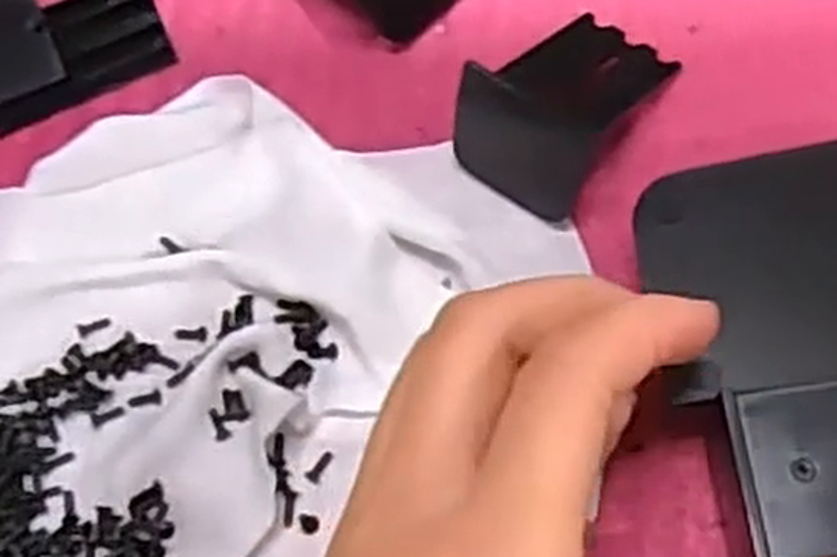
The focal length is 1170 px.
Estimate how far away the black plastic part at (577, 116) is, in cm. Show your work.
Endpoints: (613, 26), (491, 189)
True size ≈ 5.5 cm
Apparent size = sqrt((613 - 491)^2 + (189 - 26)^2) = 204 px
Distance = focal length * true size / apparent size = 1170 * 5.5 / 204 = 31.5 cm
